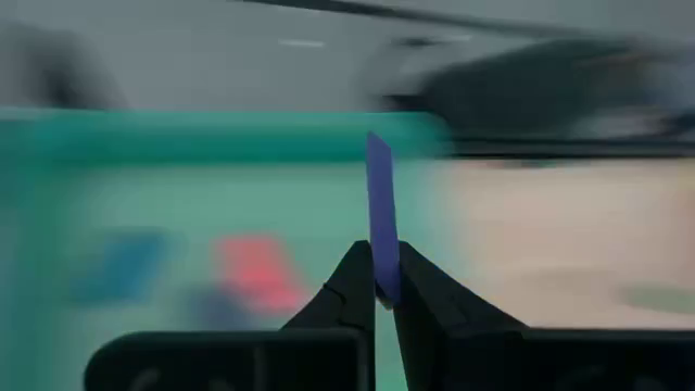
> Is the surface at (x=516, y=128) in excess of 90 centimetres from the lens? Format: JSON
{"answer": false}
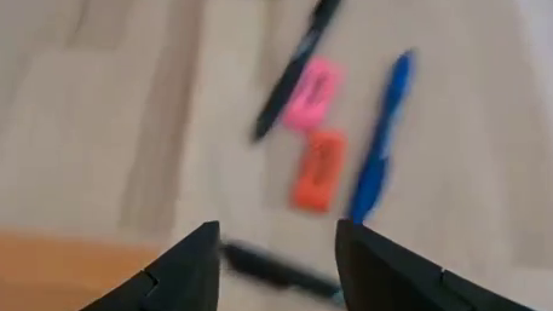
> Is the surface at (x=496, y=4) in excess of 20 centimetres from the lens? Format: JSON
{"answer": true}
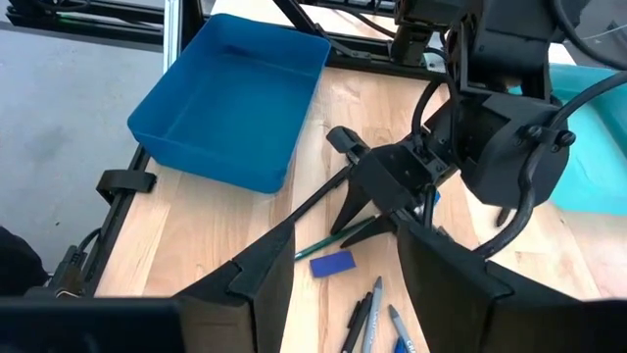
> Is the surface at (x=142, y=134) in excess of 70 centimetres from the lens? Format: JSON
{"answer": false}
